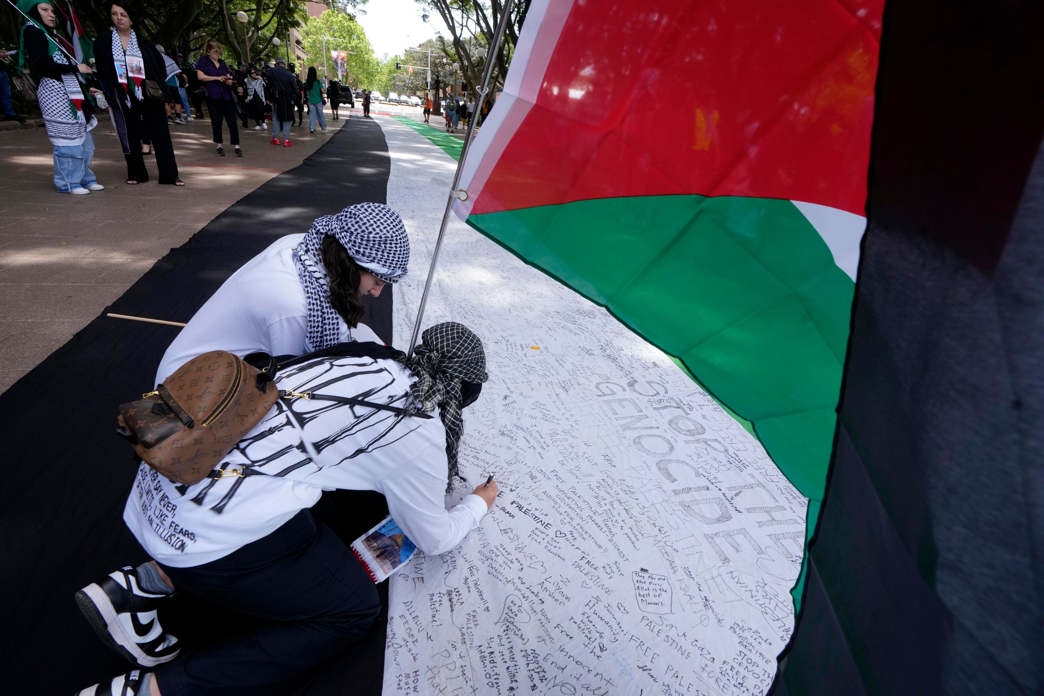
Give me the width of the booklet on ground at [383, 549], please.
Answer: Roughly 0.14 metres
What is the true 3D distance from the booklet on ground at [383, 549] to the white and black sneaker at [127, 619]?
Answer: Roughly 0.58 metres
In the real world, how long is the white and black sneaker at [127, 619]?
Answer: Roughly 0.23 metres
